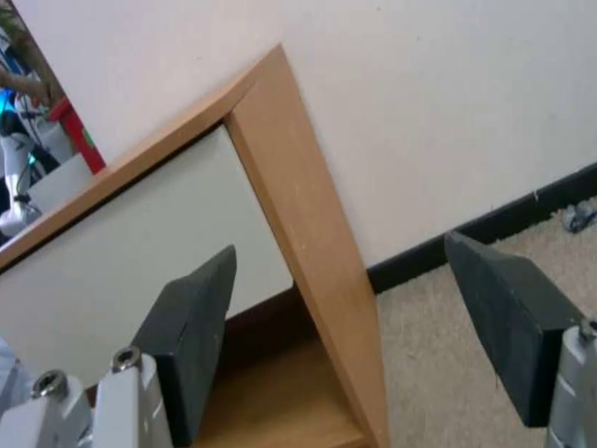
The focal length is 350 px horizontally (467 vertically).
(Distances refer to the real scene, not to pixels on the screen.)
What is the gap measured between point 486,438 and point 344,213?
1.263ft

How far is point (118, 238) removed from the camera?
390 millimetres

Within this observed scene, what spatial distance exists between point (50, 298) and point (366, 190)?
525 millimetres

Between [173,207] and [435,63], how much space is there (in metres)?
0.475

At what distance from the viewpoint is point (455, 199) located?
68.8 cm

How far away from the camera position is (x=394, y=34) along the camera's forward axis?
23.25 inches

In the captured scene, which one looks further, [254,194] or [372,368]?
[372,368]

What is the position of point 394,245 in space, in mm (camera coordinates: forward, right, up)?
(743, 206, -34)

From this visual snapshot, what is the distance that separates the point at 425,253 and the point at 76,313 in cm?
62.0

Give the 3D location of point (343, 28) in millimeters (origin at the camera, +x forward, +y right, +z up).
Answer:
(597, 78, 250)

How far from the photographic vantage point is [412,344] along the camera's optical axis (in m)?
0.641

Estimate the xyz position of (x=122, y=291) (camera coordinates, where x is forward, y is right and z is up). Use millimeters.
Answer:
(417, -204, -59)

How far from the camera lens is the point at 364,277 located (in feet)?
2.354

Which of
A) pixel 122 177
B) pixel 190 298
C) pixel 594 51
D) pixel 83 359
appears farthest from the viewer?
pixel 594 51

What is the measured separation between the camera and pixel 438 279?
0.718 meters

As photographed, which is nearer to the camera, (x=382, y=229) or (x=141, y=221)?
(x=141, y=221)

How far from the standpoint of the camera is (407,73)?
61.1cm

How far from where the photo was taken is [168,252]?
393 mm

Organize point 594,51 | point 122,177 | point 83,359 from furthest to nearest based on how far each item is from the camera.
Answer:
point 594,51, point 83,359, point 122,177

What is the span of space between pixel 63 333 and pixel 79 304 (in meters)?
0.049

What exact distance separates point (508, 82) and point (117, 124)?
0.740 metres

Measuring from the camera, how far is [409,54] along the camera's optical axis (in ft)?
1.965

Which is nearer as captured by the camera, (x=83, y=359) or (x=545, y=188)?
(x=83, y=359)
